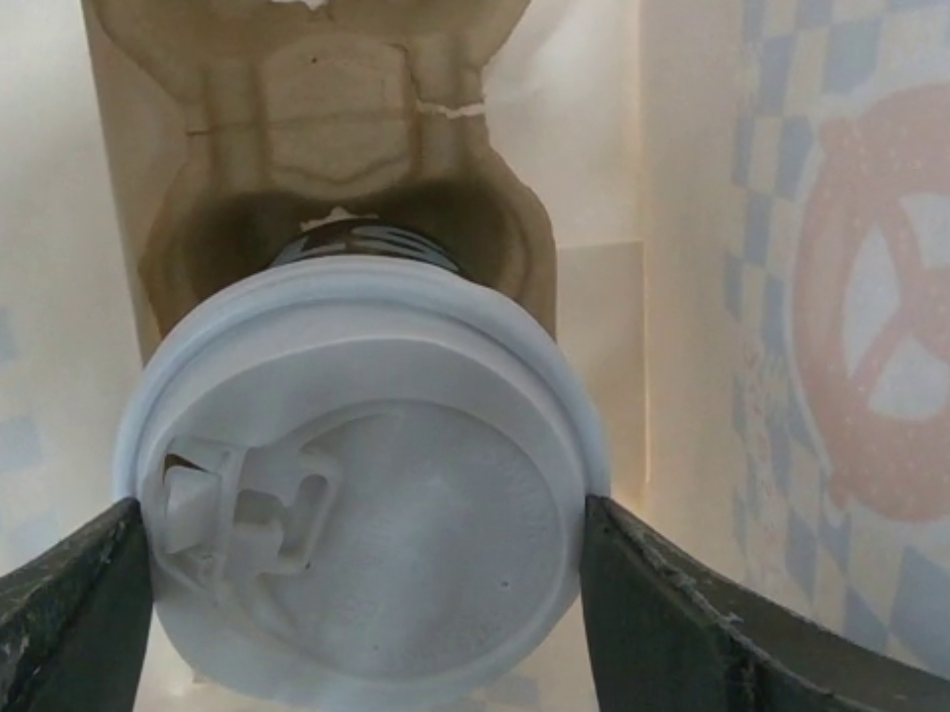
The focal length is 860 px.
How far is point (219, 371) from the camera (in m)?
0.129
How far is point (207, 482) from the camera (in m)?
0.134
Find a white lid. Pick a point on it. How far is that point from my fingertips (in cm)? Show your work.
Where the fingertips would meet: at (372, 515), depth: about 14.9 cm
White lid: at (361, 461), depth: about 13.6 cm
Ahead = object depth - fingertip depth = 13.6 - 14.9 = -1.3 cm
Right of the fingertips: about -0.1 cm
Down from the fingertips: about -1.0 cm
Straight-line distance = sqrt(ahead^2 + right^2 + down^2) = sqrt((-1.3)^2 + (-0.1)^2 + (-1.0)^2) = 1.6 cm
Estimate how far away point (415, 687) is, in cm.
15.7
